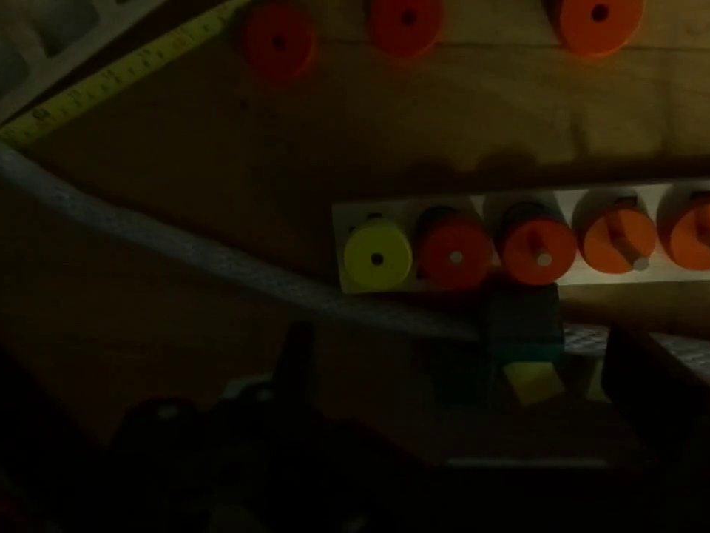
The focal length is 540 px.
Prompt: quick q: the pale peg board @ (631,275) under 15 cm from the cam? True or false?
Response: false

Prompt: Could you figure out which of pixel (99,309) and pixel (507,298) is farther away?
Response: pixel (99,309)

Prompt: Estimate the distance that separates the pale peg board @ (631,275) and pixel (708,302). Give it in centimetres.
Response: 5.1 cm

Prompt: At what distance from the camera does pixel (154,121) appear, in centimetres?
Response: 31.3 cm

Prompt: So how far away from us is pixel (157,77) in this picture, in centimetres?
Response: 30.4 cm

